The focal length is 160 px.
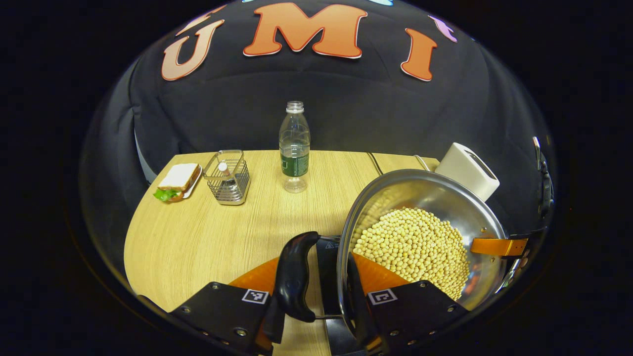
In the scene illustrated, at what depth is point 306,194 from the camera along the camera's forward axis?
26.5cm

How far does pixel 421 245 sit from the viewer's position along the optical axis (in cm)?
16.9

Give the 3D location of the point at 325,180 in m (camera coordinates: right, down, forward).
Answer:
(0.018, 0.000, 0.296)

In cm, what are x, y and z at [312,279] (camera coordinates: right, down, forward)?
(-0.4, 13.5, 15.6)

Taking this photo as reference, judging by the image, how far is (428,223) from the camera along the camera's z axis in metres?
0.195

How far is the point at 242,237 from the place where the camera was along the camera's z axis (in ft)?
0.617

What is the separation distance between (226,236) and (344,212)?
184 mm

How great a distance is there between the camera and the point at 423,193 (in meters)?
0.201

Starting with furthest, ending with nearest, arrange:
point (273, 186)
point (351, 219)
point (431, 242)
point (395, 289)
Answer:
point (273, 186), point (431, 242), point (351, 219), point (395, 289)

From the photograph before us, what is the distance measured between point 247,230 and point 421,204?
0.268m

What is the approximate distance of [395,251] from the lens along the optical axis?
0.163 metres

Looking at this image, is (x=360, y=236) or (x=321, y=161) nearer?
(x=360, y=236)

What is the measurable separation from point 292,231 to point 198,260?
5.89 inches

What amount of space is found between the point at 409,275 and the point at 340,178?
0.228 metres

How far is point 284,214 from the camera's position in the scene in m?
0.228

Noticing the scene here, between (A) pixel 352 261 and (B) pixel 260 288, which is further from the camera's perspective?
(A) pixel 352 261

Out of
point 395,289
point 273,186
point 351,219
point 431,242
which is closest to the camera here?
point 395,289

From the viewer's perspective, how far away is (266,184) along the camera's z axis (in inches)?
10.70

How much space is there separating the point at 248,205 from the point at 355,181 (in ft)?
0.665

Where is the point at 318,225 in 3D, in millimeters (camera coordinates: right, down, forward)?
(3, 73, 220)

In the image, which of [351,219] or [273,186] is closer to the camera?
[351,219]

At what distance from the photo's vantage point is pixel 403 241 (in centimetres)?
17.4

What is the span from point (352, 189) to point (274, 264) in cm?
21.2
